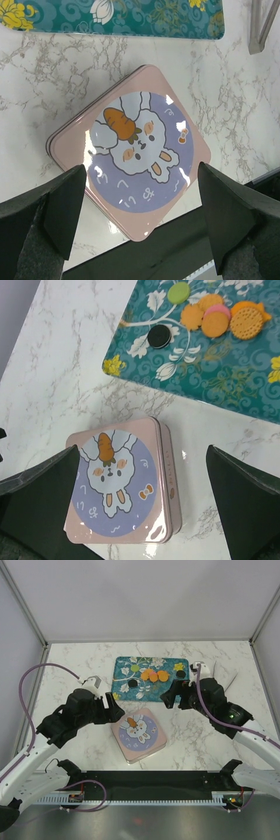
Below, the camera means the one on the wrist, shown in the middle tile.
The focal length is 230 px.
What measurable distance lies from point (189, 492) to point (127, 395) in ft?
0.700

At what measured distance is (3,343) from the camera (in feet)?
2.327

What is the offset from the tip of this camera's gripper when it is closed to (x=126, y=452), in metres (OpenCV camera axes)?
(-0.022, 0.028, 0.206)

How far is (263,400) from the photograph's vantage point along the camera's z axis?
333 millimetres

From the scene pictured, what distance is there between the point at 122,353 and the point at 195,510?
0.326 m

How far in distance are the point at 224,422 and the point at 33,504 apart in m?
0.319

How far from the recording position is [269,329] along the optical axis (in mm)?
350

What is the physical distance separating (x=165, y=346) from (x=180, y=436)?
0.173 metres

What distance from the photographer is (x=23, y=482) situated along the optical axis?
0.090 meters

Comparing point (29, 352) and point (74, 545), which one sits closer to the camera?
point (74, 545)

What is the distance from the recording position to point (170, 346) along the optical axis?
425mm

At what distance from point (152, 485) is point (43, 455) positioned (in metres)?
0.308

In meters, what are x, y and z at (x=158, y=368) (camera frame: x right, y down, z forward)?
(0.035, -0.097, 0.427)

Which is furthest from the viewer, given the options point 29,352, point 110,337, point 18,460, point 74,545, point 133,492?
point 29,352

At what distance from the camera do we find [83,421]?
0.487m

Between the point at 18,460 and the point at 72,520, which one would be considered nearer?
the point at 72,520

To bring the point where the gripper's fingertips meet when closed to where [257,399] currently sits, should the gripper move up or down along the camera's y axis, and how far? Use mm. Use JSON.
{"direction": "up", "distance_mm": 52}

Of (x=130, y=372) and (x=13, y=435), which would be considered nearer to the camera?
(x=130, y=372)

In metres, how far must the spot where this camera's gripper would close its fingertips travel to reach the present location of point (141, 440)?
0.199

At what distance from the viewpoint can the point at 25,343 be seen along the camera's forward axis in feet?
2.129

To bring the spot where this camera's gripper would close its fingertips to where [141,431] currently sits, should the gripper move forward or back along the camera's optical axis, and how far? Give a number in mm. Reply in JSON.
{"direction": "forward", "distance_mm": 202}

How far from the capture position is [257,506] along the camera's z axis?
8.2cm

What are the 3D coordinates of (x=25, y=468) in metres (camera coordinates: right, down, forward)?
(-0.269, 0.114, 0.536)

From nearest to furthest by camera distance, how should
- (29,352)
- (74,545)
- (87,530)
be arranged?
(87,530) < (74,545) < (29,352)

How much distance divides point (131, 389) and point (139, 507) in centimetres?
22.3

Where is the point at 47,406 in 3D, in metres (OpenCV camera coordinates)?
(-0.219, -0.031, 0.547)

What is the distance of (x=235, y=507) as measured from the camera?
0.103m
